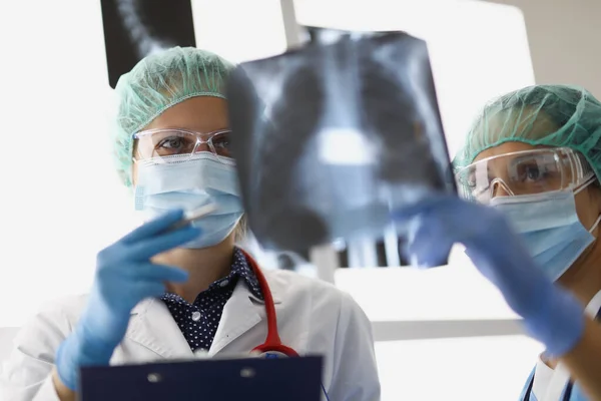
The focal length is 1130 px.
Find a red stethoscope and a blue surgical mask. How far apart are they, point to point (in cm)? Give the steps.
Red stethoscope: at (272, 332), depth: about 137.3 cm
Blue surgical mask: at (192, 193), depth: about 138.9 cm
Gap across the image: about 19.6 cm
Depth gap = 138.9 - 137.3 = 1.6 cm
Straight-line distance = sqrt(gap across the image^2 + depth gap^2) = sqrt(19.6^2 + 1.6^2) = 19.7 cm
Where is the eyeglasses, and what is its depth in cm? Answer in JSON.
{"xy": [523, 173], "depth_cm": 145.9}
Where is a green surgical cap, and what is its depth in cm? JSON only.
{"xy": [162, 92], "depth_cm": 146.6}
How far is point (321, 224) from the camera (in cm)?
127.9
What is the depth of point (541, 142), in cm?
147.2
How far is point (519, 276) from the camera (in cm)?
125.5
